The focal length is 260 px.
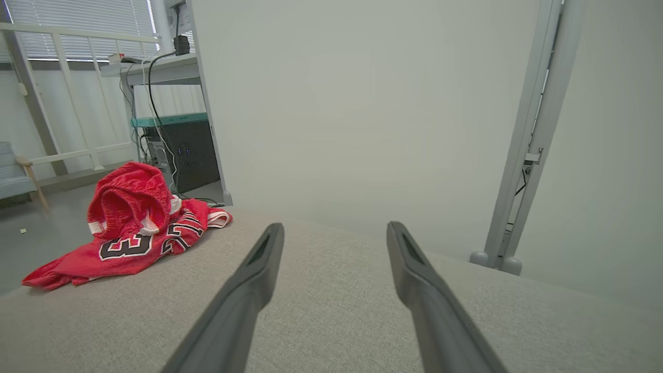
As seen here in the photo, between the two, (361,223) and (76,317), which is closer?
(76,317)

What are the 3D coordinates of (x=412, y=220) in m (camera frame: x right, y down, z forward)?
(0.221, 0.035, 0.696)

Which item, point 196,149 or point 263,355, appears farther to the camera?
point 196,149

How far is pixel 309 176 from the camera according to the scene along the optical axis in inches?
32.62

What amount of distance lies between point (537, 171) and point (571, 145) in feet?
0.235

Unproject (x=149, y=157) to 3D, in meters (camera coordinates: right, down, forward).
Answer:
(-1.258, -0.345, 1.753)

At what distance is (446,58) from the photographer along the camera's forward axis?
52.8cm

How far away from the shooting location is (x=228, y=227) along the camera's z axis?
50.0 centimetres

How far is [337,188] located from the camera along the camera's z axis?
0.787 metres

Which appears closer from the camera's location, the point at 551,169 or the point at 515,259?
the point at 551,169

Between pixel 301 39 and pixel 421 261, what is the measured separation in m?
0.763

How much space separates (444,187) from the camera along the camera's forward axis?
0.623m

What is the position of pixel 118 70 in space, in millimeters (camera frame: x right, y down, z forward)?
(-1127, -731, 1316)

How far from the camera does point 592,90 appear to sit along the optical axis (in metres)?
0.431

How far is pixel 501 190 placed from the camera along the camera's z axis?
0.564 metres

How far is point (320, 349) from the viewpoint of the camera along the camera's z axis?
0.242 meters

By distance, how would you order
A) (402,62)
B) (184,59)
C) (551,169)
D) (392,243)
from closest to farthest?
(392,243), (551,169), (402,62), (184,59)

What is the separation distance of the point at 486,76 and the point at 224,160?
0.908 m

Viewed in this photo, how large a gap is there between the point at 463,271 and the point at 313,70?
61.6 cm

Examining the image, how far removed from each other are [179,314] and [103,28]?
2.801 m

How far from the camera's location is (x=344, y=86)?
2.182 ft

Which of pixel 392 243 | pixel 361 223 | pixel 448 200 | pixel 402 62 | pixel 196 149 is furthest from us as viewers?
pixel 196 149

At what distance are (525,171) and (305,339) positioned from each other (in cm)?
56.0
